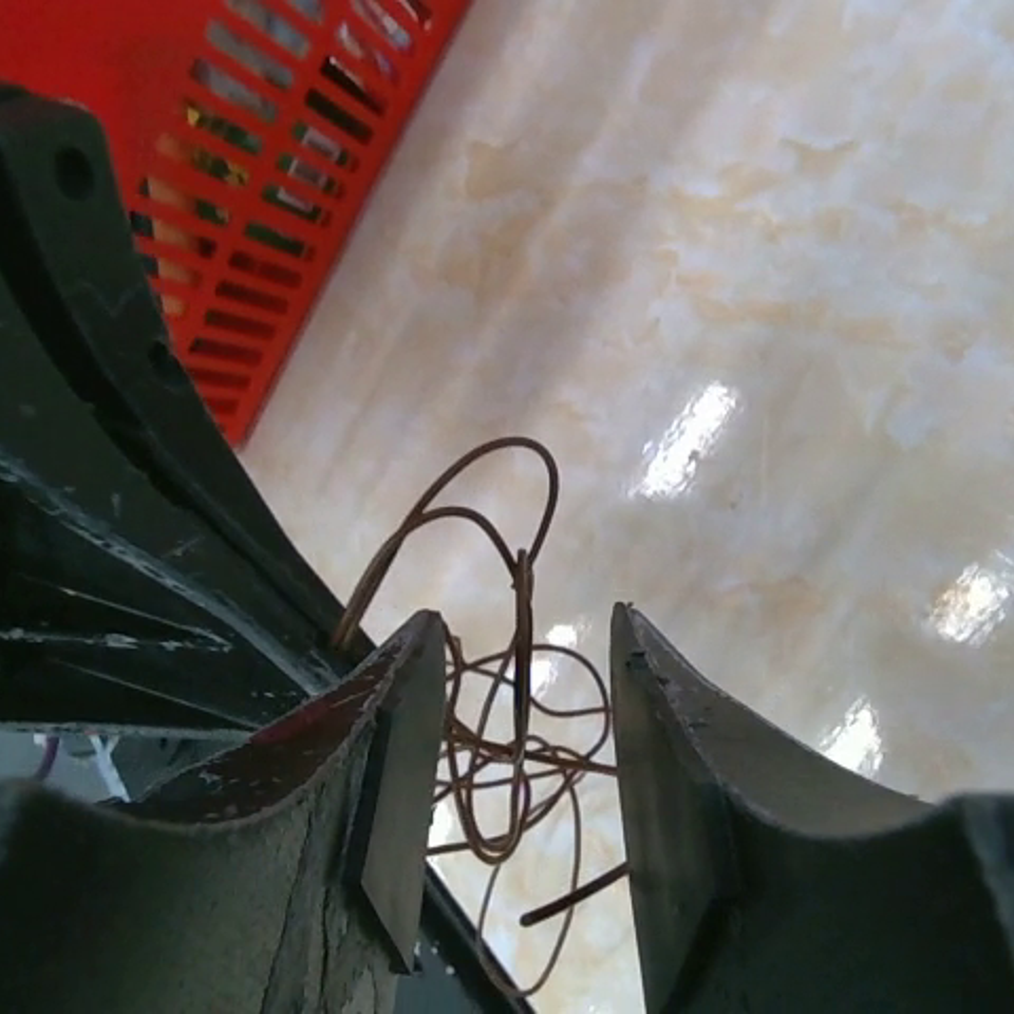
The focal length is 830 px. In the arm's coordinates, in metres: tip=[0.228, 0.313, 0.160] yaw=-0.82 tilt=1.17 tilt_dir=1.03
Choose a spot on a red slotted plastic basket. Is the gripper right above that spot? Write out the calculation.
Red slotted plastic basket: at (256, 115)
Where the gripper would land: (780, 655)
Error right in the picture ≈ -0.178 m
Error up in the picture ≈ 0.221 m
Picture right, in the arm's axes = (cos(yaw), sin(yaw)) = (cos(-0.82), sin(-0.82)) = (0.682, -0.731)
Picture up, in the arm's axes = (-sin(yaw), cos(yaw)) = (0.731, 0.682)
Move = error right · picture right + error up · picture up = -0.178 · (0.682, -0.731) + 0.221 · (0.731, 0.682) = (0.040, 0.281) m
New position = tip + move = (0.228, 0.313) + (0.040, 0.281) = (0.268, 0.594) m
Length of the move = √(0.040² + 0.281²) = 0.284 m
Lined up (within 0.02 m)? 0.284 ≥ 0.02, so no
